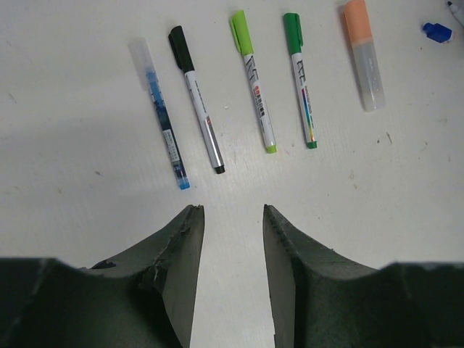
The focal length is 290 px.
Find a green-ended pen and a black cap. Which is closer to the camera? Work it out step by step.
Green-ended pen: at (291, 18), depth ≈ 28.5 cm
Black cap: at (176, 38), depth ≈ 25.8 cm
Depths: 25.8 < 28.5
Answer: black cap
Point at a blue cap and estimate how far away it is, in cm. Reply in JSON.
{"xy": [438, 32], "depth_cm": 33.3}
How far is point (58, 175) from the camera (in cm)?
24.6
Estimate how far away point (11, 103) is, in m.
0.234
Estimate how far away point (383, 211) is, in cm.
33.8
